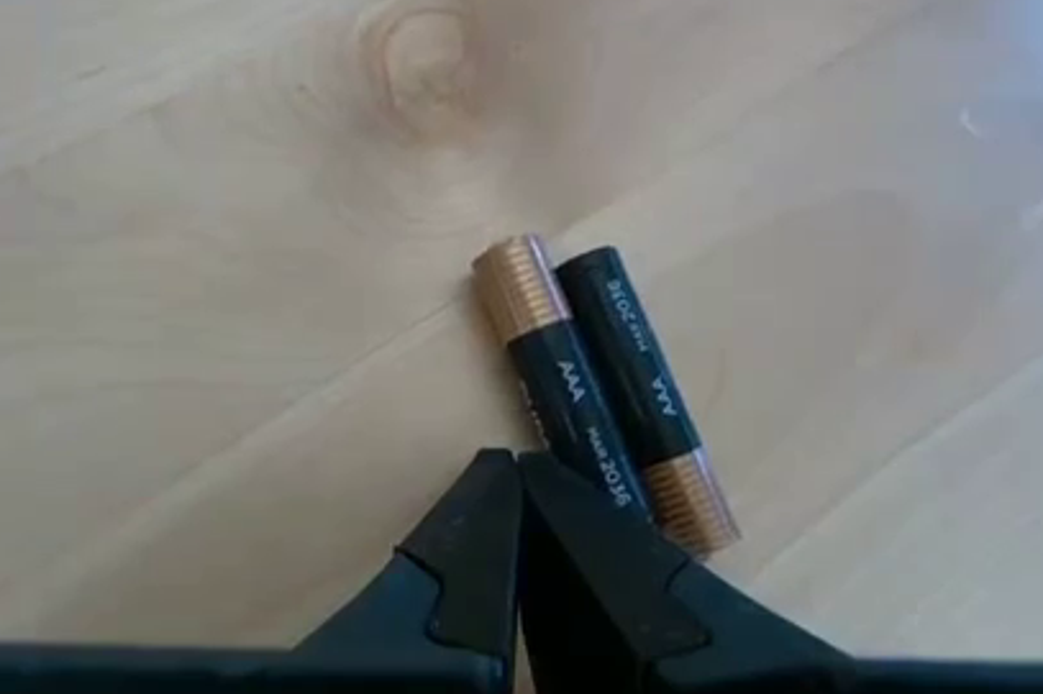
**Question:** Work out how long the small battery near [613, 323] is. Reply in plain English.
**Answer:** I make the small battery near [613, 323] about 0.042 m.

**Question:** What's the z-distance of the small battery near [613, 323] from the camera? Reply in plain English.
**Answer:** Approximately 0.110 m.

